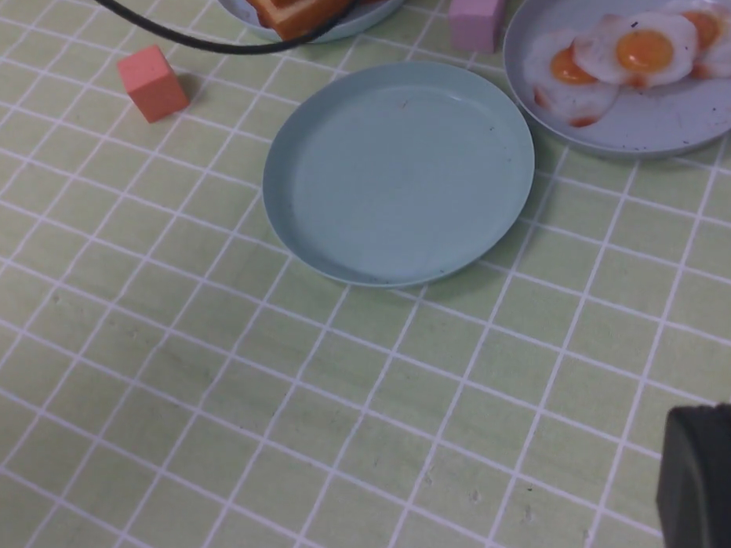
From this vantage point, how far off is point (107,444)? (Unit: inches) Round it. Format: JSON
=> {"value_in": 18}
I want to know how far point (107,157) is from the camera. (Unit: inches) Round it. Format: JSON
=> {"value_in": 23}
How far away from the viewer does point (63,166) sit? (Unit: inches) Round it. Format: JSON
=> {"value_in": 23}
So how far is point (107,444) from point (107,157)? (Unit: inches) Round it. Format: JSON
=> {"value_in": 9}
Tell me the distance from the viewpoint to point (103,201). (Unit: inches) Round it. Format: JSON
=> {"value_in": 22}
How much distance separates the camera from point (485,161)? (Unit: inches) Round it. Format: JSON
=> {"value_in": 21}
Camera-to-point (151,205) range? (Unit: inches) Round it. Format: JSON
=> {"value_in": 22}
